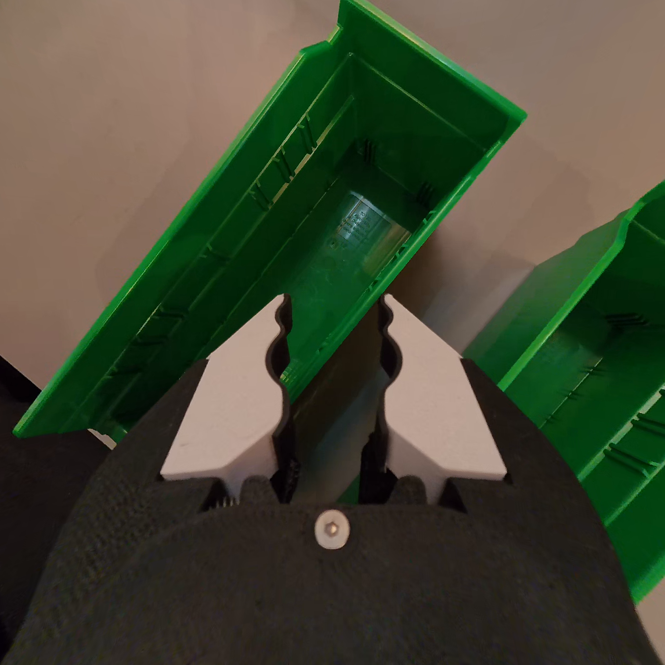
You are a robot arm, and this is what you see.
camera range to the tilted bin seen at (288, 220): 21.6cm
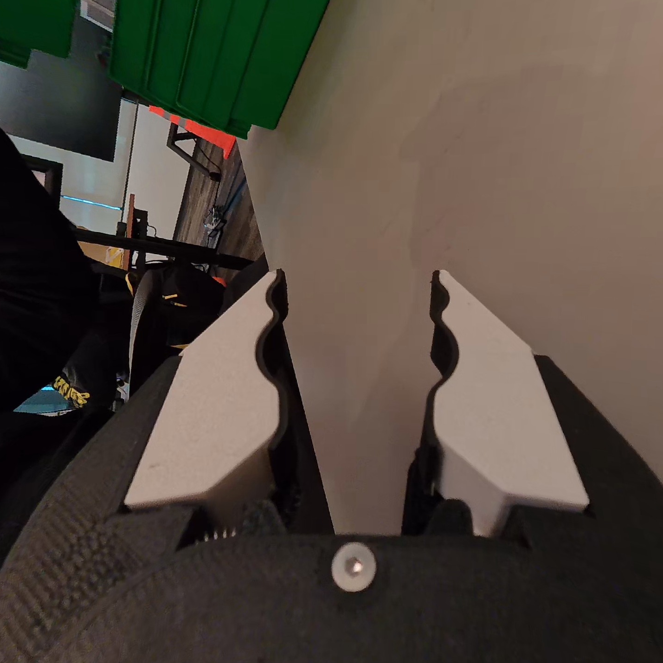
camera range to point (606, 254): 11.5cm
